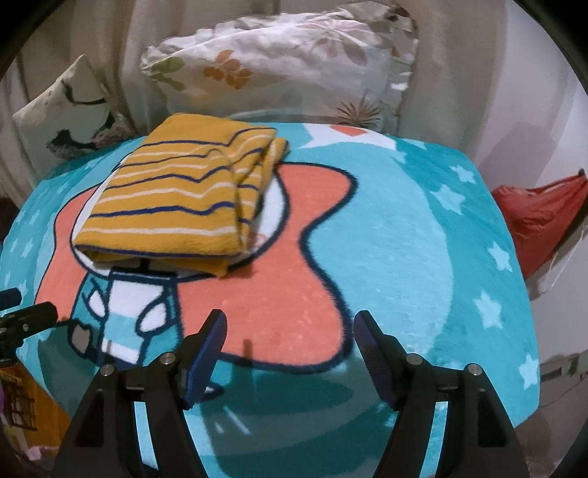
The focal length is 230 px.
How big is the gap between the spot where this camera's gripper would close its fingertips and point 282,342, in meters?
0.05

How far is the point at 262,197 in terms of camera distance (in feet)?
0.84

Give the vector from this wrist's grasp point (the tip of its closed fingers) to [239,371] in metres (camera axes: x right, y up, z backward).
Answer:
(-0.041, -0.056, -0.027)

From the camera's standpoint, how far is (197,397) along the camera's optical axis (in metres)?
0.07

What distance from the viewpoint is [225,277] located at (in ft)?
0.66

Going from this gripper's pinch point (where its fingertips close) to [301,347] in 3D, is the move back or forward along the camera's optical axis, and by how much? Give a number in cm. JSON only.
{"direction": "forward", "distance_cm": 3.8}

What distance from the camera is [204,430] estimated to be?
127mm

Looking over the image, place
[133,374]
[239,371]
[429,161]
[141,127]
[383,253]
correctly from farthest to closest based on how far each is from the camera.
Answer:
[141,127] → [429,161] → [383,253] → [239,371] → [133,374]

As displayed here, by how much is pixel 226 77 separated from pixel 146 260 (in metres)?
0.31

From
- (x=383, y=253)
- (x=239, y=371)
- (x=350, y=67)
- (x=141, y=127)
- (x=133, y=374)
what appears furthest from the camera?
(x=141, y=127)

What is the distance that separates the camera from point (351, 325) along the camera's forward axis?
0.577ft

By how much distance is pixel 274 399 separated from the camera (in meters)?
0.14

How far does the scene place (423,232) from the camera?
0.23 meters

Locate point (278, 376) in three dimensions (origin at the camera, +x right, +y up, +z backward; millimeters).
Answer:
(-9, -95, -155)

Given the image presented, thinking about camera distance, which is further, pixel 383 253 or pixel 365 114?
pixel 365 114

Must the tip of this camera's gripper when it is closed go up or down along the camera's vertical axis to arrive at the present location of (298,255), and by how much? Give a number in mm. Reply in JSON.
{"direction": "up", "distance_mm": 34}

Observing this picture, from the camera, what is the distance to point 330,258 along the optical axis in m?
0.21

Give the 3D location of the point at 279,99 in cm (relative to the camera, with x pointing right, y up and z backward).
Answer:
(-1.9, 25.8, -31.8)

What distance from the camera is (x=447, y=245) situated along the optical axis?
218 millimetres

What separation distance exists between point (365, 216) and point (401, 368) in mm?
192

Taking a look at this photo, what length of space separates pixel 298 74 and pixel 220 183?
250 mm

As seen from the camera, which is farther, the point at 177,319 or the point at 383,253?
the point at 383,253

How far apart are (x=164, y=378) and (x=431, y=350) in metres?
0.20

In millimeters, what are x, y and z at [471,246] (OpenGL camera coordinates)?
(228, 9, -219)

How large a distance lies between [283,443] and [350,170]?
1.005ft

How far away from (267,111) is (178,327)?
359 mm

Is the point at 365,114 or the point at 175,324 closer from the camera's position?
the point at 175,324
